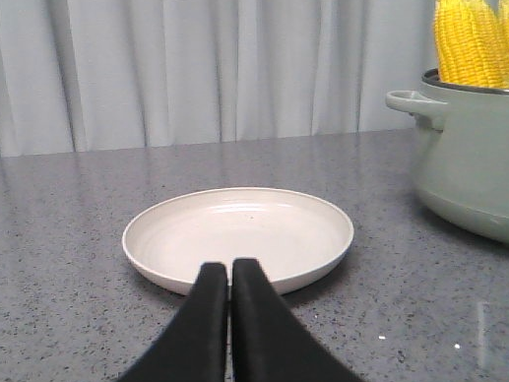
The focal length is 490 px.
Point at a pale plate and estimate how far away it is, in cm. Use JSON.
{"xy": [298, 234], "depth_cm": 45.0}
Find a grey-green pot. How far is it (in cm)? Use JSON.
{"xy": [481, 171], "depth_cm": 39.3}
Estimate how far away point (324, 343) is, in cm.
31.3
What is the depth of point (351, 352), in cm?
30.2
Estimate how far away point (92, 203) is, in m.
0.587
